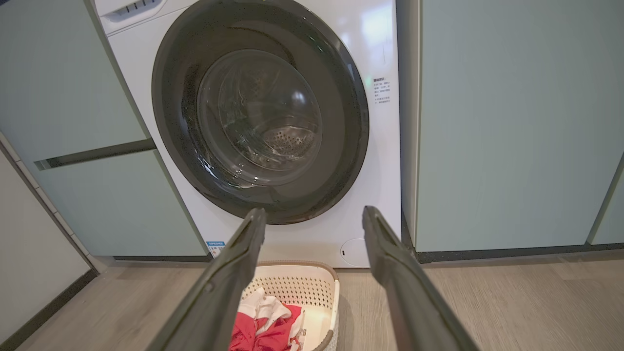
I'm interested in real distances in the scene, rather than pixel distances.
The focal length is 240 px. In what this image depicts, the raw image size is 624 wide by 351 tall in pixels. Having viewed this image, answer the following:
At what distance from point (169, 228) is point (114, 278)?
1.464ft

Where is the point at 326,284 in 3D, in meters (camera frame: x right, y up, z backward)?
(0.037, -0.265, -0.579)

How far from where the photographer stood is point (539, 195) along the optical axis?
51.6cm

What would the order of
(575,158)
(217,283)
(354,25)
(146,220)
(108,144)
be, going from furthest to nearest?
(146,220) → (108,144) → (575,158) → (354,25) → (217,283)

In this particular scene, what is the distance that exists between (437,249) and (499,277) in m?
0.186

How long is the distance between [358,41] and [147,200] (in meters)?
0.735

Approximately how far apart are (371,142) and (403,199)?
0.202 meters

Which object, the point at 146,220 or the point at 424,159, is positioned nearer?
the point at 424,159

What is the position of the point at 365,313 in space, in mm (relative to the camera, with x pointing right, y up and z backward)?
(139, -351, -602)

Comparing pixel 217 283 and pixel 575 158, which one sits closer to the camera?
pixel 217 283

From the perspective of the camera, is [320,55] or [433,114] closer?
[320,55]

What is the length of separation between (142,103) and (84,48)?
173mm

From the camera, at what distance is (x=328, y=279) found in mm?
567

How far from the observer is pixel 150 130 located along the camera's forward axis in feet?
1.954

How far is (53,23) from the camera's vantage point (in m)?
0.495

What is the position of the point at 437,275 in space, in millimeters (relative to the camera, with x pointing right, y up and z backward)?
(355, -280, -662)

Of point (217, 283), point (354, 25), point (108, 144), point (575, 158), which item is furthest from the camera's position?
point (108, 144)

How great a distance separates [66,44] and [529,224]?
1.184 metres

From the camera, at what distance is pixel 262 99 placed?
0.525 meters

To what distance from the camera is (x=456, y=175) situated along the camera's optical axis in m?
0.523

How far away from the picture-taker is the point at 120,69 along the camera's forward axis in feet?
1.745

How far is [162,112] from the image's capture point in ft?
1.751

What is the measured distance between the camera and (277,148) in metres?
0.575
